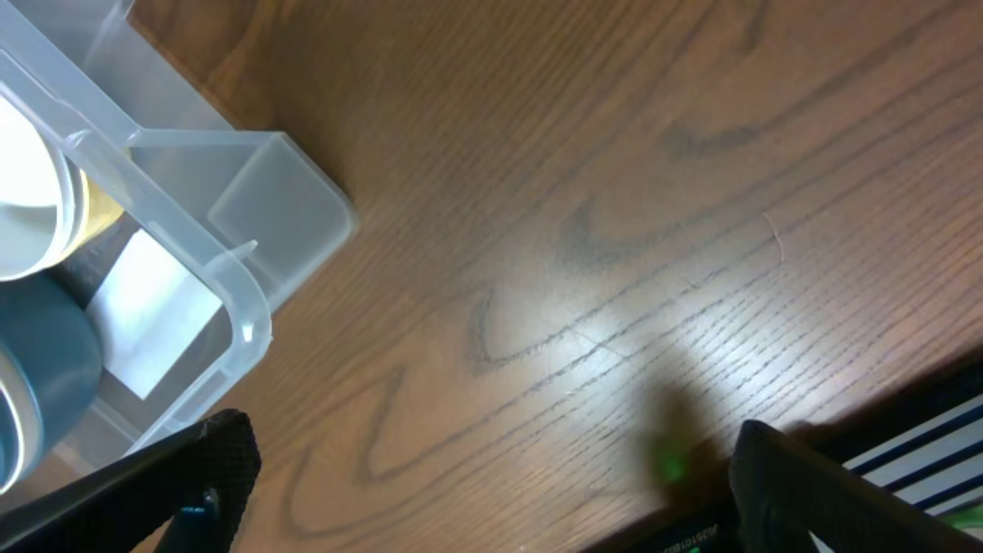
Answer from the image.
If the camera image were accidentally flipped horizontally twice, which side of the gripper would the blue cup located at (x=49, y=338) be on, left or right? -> left
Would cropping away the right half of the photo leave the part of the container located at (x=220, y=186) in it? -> yes
